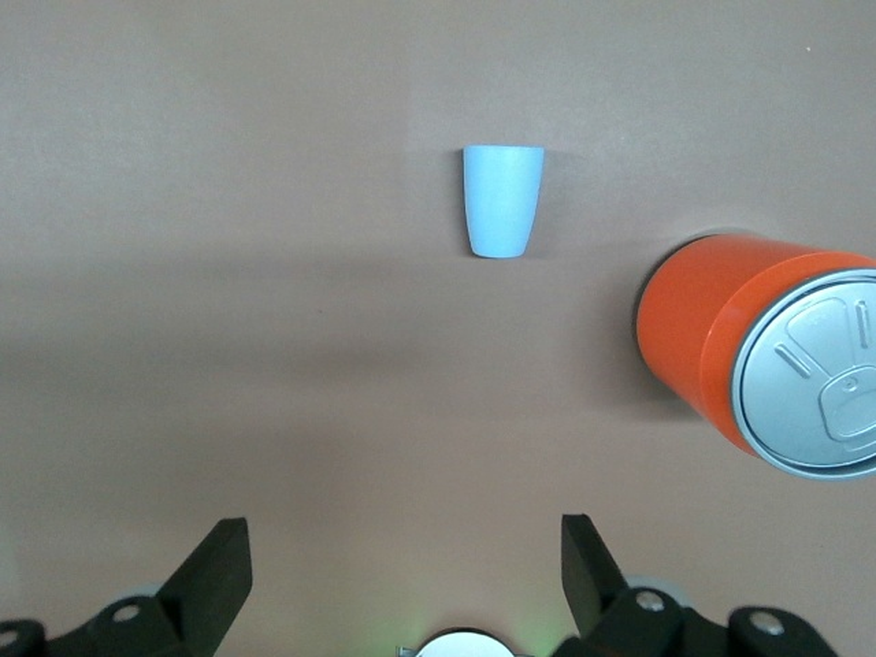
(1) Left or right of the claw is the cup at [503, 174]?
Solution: Right
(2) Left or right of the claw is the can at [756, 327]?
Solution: Right
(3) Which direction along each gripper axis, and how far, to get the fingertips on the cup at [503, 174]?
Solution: 0.071 m right; 0.165 m up; 0.344 m forward
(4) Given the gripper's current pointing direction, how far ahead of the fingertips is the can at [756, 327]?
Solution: 0.219 m
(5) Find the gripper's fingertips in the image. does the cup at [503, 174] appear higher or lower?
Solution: Higher
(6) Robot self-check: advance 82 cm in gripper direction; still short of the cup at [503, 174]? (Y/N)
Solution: N
